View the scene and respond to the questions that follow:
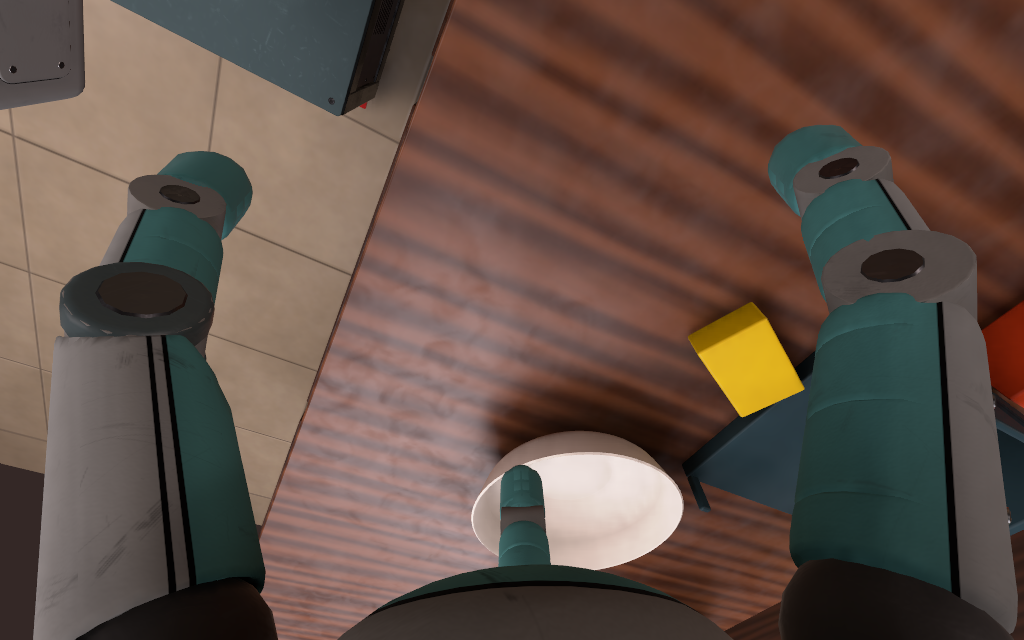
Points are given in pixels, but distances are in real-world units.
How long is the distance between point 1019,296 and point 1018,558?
4.957ft

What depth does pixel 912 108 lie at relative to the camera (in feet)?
0.772

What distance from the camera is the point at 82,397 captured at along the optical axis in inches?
2.54

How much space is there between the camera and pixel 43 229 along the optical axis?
1178mm

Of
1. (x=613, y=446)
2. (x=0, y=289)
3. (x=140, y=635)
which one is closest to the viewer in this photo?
(x=140, y=635)

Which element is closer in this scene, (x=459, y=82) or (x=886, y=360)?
(x=886, y=360)

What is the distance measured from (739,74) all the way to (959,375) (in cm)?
21.9

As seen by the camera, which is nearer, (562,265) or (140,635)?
(140,635)

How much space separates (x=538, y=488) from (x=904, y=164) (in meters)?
0.282

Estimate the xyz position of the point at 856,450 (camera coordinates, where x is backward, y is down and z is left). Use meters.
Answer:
(-0.061, 0.018, -0.049)

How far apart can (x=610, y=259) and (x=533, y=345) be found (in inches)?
3.43

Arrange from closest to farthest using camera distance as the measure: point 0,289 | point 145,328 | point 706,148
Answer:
point 145,328 → point 706,148 → point 0,289

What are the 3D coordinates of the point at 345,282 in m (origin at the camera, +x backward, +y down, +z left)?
(-1.283, -0.112, 0.498)

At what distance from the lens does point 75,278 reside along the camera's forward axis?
76 mm

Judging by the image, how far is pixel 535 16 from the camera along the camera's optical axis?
21.0 cm

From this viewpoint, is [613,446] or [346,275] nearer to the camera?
[613,446]

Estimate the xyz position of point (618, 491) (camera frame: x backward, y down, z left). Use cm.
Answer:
(-41.3, 16.5, -10.3)

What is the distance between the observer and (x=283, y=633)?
0.617m

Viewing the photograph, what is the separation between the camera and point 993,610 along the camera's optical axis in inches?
1.88

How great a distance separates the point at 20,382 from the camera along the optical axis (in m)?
1.493

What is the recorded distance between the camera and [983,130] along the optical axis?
0.242 m

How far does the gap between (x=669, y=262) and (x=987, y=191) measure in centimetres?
19.1

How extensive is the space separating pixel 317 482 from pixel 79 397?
402mm
